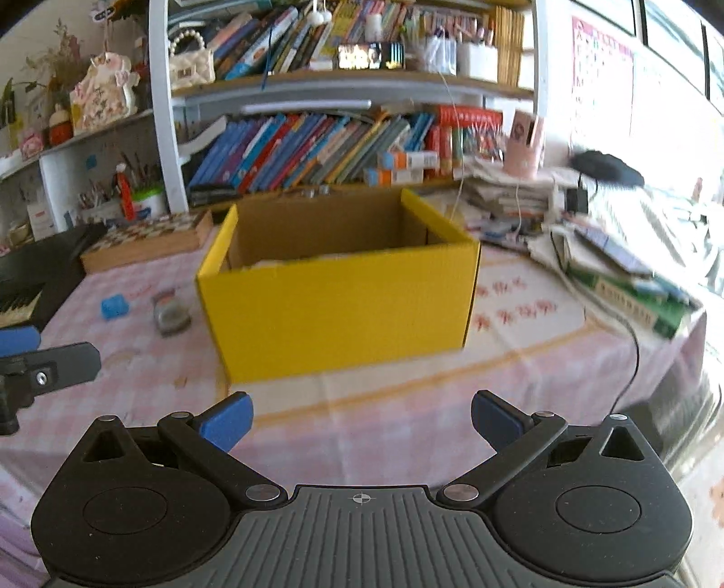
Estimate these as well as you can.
> Estimate the real-world distance between the blue block located at (114, 308) and the point at (588, 79).
Around 174cm.
> Estimate the real-world distance between the yellow cardboard box located at (340, 308) and the chessboard box located at (150, 238).
Around 49cm.
> Estimate the real-world distance between the point at (160, 445) and the point at (269, 398).
Around 23cm.
> Estimate the real-world distance between the point at (306, 110) and the point at (527, 89).
Around 59cm.
> Estimate the real-world distance between the point at (221, 331) and the point at (541, 295).
Around 40cm.
> Ranking the blue block located at (114, 308) and the yellow cardboard box located at (340, 308) by distance from the camera, which comes out farther?
The blue block.
